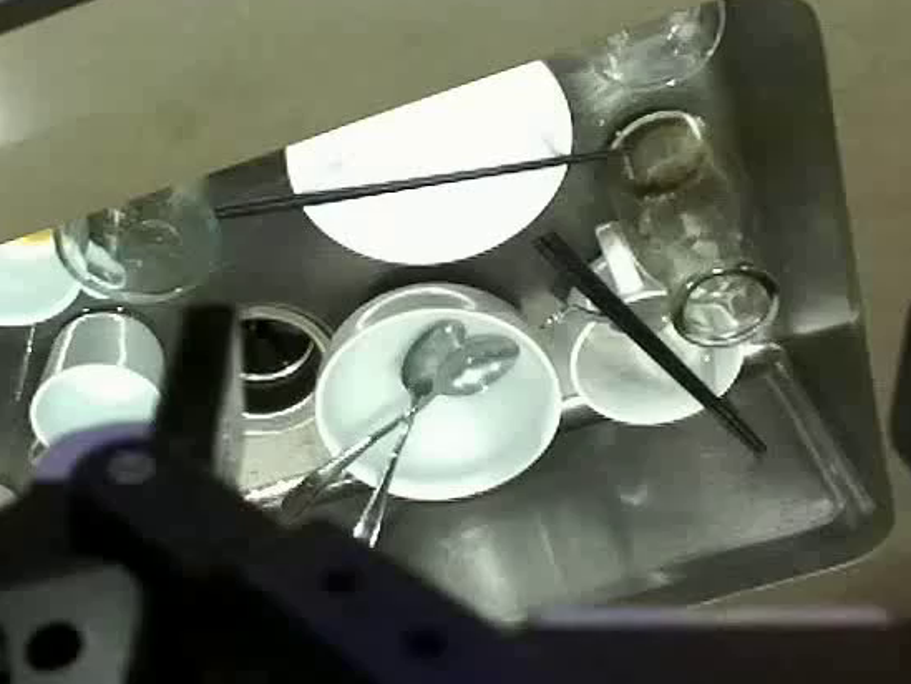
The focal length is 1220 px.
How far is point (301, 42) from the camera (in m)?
0.515
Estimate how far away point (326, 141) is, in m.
0.687
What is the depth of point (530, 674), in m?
0.080
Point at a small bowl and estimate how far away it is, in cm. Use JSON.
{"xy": [485, 434], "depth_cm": 84.6}
